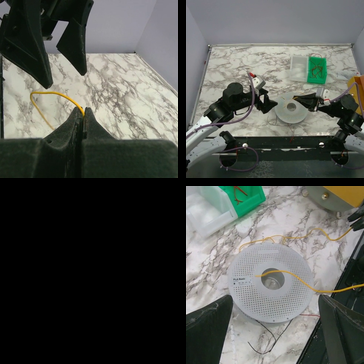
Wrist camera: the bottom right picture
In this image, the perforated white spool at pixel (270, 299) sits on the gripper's left.
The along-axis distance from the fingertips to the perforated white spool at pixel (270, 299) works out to 0.110 m.
